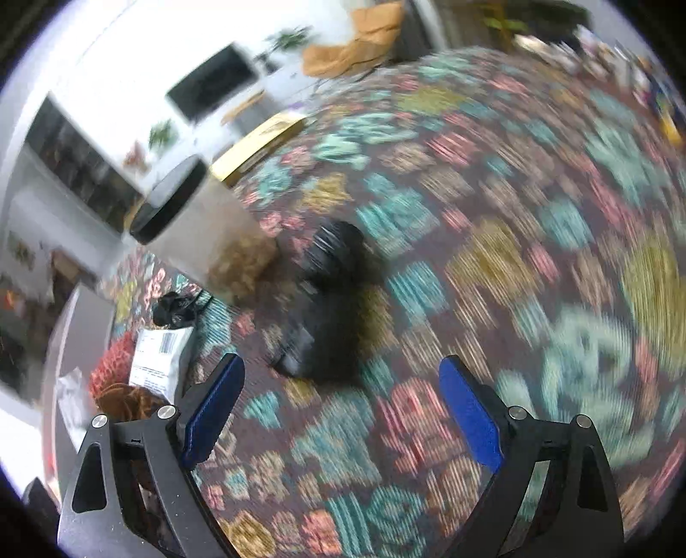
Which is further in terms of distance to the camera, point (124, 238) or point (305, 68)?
point (124, 238)

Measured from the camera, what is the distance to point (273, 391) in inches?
6.98

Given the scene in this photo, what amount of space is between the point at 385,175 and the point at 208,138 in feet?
9.446

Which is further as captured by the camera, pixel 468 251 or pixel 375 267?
pixel 375 267

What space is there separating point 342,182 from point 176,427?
25.7 cm

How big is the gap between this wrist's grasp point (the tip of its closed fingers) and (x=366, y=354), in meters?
0.039

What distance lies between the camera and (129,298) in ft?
1.283

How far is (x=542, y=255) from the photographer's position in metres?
0.140

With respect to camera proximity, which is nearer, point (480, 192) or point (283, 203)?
point (480, 192)

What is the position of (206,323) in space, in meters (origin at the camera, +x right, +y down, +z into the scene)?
(-0.137, 0.040, 0.246)

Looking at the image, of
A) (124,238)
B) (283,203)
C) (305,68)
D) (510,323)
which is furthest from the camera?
(124,238)

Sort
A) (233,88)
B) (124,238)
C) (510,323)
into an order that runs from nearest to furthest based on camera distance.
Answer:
1. (510,323)
2. (233,88)
3. (124,238)

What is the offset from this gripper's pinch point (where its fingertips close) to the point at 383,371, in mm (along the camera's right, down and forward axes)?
(26, 16, 25)

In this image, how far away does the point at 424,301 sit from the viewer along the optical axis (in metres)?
0.164

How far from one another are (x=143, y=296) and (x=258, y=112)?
254.3 cm

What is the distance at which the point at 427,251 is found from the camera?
18.1 centimetres

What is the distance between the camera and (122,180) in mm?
2209

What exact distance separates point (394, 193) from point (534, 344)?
0.549ft

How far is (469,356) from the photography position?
13.6 centimetres

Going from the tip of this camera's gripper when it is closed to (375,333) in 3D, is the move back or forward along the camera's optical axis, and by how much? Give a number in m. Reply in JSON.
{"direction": "forward", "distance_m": 0.039}

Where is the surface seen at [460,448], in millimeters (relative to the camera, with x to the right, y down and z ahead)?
(65, 88, 112)

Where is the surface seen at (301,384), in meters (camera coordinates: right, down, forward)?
(-0.026, 0.068, 0.172)

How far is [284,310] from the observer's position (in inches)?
8.25

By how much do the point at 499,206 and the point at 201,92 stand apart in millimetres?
3039

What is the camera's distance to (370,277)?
191mm

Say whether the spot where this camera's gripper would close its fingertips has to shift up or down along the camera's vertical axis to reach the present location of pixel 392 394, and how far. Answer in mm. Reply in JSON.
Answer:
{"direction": "down", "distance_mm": 28}

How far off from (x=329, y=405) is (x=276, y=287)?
113 mm
